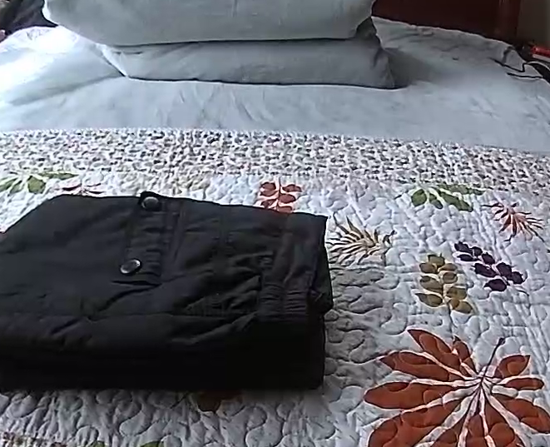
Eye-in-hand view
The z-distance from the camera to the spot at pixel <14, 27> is 175.4 centimetres.
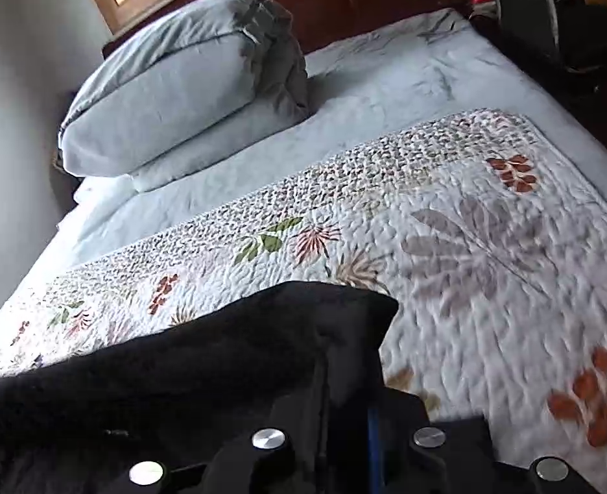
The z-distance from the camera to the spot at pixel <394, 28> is 148.9 centimetres.
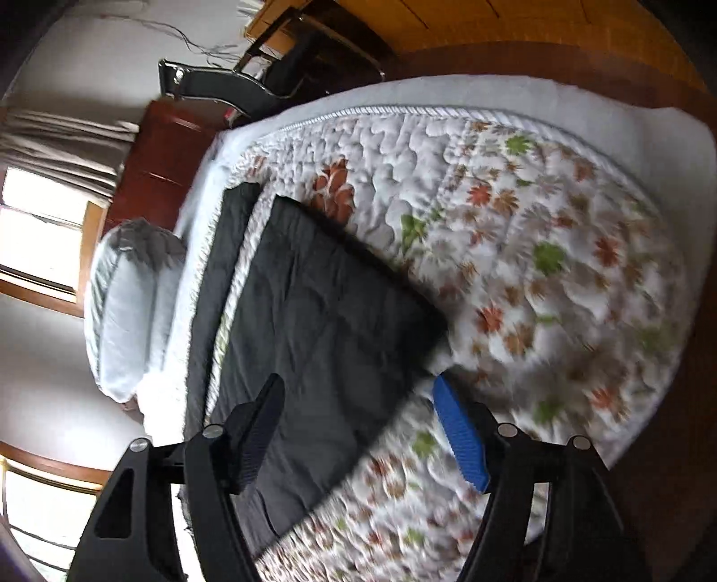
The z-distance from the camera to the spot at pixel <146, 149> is 119.6 centimetres.
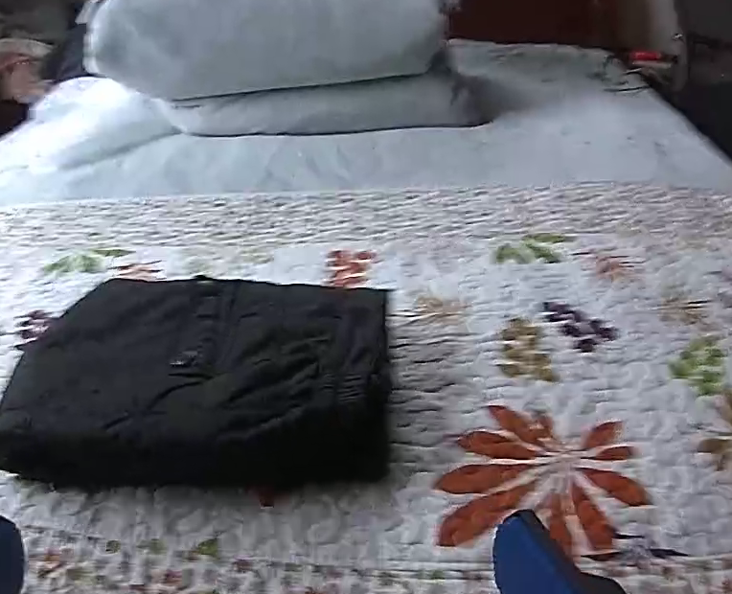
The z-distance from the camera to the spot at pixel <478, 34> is 191.0 centimetres.
